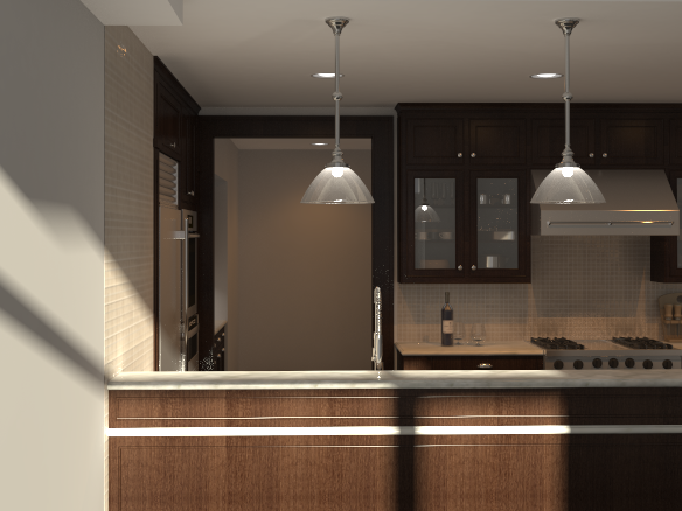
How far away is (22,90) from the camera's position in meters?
2.85

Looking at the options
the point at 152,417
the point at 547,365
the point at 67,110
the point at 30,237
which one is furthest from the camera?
the point at 547,365

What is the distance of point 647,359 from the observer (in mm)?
6823

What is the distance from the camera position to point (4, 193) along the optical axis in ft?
8.80

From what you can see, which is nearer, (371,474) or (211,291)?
(371,474)

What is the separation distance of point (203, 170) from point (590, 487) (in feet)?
13.4

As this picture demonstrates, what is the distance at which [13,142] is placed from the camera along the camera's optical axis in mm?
2765

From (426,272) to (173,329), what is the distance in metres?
1.96

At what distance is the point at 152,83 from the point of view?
17.0 ft

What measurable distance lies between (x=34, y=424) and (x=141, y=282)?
6.32 ft

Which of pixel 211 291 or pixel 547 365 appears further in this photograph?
pixel 211 291

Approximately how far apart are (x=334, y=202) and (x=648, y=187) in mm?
3301

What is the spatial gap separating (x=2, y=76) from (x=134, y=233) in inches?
80.9

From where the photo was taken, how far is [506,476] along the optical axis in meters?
4.15

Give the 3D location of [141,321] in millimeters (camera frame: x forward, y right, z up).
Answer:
(4892, -944, -312)

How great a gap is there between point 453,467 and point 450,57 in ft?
7.25

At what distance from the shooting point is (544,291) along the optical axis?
24.5 feet

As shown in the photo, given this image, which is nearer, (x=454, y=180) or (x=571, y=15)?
(x=571, y=15)

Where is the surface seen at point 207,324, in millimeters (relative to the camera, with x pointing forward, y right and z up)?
(7391, -957, -496)

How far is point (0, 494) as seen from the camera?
2.67 metres

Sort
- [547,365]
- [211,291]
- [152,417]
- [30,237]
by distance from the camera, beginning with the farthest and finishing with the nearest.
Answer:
[211,291], [547,365], [152,417], [30,237]

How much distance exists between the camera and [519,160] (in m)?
7.14

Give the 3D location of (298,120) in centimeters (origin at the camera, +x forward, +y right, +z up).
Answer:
(738, -31, 97)
